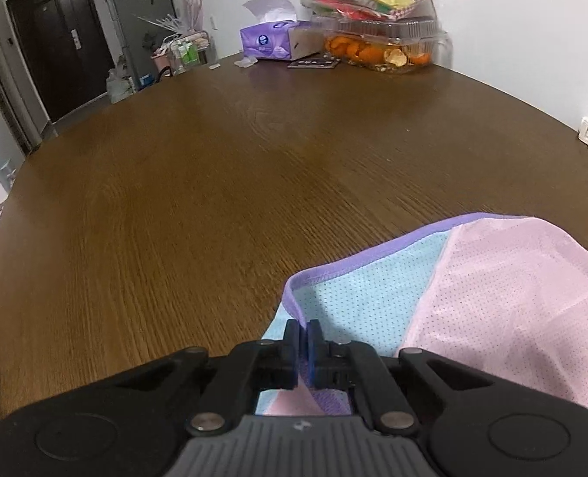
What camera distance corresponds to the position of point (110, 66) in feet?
10.52

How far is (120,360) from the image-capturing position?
0.19 meters

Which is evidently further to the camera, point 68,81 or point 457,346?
point 68,81

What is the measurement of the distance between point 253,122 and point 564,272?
1.211ft

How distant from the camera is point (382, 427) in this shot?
5.2cm

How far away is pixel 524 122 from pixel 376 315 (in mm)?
354

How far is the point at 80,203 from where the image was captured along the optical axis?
13.26 inches

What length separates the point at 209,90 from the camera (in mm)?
506

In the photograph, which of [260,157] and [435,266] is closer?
[435,266]

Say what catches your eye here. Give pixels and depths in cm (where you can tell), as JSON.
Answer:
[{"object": "purple tissue box", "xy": [270, 40], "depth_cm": 53.2}, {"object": "clear container", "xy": [385, 48]}, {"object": "brown wooden table", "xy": [218, 198], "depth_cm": 29.1}]

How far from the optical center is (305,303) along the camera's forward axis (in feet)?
0.65

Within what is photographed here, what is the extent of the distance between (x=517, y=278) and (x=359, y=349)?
16.0cm

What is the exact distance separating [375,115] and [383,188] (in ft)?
0.46

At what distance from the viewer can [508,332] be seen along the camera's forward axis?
0.517ft

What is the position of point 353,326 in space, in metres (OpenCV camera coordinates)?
(0.034, 0.052, 0.183)

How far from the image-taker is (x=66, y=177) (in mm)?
398

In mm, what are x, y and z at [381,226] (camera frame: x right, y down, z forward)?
(66, -9, 238)

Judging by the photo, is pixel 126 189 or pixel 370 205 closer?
pixel 370 205
